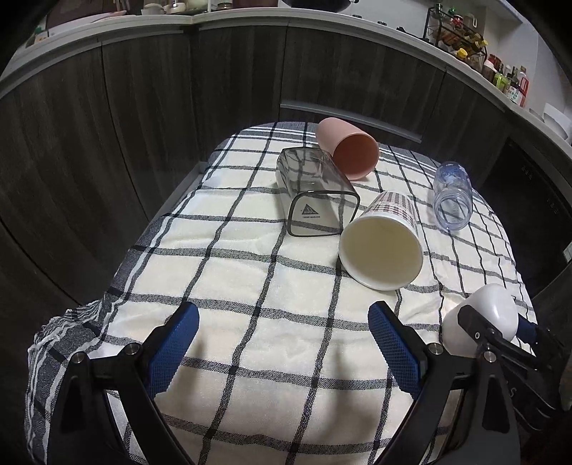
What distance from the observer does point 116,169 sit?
477mm

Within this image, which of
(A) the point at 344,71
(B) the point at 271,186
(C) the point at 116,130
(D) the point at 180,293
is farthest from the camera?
(A) the point at 344,71

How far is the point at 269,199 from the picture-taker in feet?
0.83

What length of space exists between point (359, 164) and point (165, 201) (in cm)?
78.9

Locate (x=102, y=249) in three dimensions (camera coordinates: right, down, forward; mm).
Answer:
(-541, 20, 489)

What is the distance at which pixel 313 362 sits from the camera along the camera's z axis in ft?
0.47

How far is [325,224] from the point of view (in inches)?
8.39

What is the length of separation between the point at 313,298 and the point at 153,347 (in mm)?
134

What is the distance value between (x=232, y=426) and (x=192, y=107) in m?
1.04

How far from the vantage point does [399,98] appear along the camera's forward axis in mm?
610

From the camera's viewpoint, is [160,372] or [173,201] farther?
[173,201]

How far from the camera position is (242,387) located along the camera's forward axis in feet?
0.41

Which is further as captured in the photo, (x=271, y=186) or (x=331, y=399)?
(x=271, y=186)

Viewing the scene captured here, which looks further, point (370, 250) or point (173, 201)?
point (173, 201)

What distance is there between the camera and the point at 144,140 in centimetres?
56.5

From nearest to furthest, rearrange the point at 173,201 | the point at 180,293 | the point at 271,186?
the point at 180,293
the point at 271,186
the point at 173,201

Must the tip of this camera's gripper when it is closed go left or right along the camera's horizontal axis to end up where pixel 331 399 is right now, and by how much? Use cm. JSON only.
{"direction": "right", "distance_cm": 3.4}

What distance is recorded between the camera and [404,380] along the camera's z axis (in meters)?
0.06

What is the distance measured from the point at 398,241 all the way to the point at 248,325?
0.13 meters

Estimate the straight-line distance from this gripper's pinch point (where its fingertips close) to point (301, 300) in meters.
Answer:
0.05

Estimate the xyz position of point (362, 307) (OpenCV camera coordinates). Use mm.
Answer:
(68, 56, 176)

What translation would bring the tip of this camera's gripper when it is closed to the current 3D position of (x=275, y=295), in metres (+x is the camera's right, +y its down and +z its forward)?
(-0.007, 0.008, 0.046)

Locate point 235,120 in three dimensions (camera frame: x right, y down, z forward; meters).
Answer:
(-0.207, -0.521, 0.816)

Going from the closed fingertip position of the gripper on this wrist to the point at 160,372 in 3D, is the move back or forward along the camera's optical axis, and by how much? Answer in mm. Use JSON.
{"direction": "back", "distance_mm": 67}

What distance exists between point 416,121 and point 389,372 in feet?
2.95

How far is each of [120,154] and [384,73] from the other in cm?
91.5

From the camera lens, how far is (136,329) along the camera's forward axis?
0.14 m
